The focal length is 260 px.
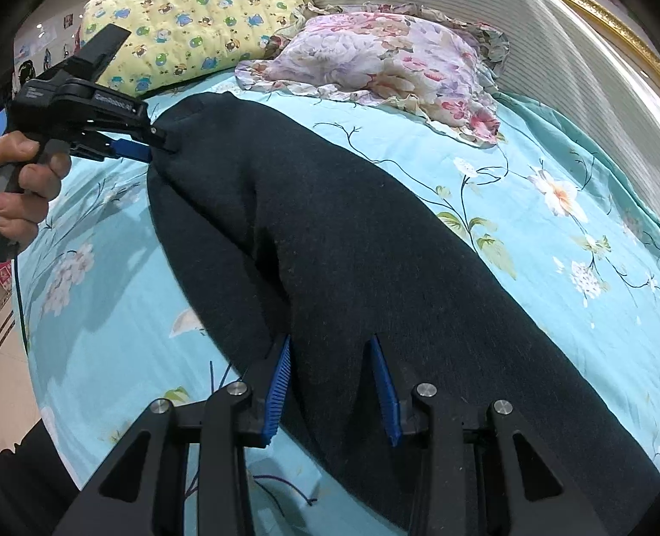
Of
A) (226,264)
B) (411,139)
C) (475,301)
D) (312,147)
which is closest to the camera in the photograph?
(475,301)

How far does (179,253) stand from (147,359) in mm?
74

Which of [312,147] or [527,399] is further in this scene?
[312,147]

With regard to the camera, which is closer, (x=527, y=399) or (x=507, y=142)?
(x=527, y=399)

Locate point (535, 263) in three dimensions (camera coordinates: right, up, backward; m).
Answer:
(0.179, 0.005, -0.178)

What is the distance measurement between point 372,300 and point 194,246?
0.119 metres

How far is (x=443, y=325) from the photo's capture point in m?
0.120

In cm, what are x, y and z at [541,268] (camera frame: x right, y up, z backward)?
(18.5, 0.0, -17.5)

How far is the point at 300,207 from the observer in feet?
0.455

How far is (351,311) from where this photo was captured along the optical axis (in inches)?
4.65

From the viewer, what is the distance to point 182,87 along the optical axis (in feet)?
1.236

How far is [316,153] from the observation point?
168 millimetres

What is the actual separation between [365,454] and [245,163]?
0.189m

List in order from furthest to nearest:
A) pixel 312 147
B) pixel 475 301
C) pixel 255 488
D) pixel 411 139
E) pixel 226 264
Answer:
1. pixel 411 139
2. pixel 312 147
3. pixel 226 264
4. pixel 475 301
5. pixel 255 488

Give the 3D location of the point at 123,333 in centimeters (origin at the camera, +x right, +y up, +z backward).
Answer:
(-12.7, -4.0, -12.2)

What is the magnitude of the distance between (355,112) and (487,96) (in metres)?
0.251

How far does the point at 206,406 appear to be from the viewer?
6.3 centimetres

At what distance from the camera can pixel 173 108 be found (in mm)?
220

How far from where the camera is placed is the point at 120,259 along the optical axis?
15.3 cm

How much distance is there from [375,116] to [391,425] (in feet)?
1.147

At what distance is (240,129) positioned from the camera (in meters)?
0.190

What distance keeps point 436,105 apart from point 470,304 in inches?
13.00

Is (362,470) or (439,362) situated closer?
(362,470)
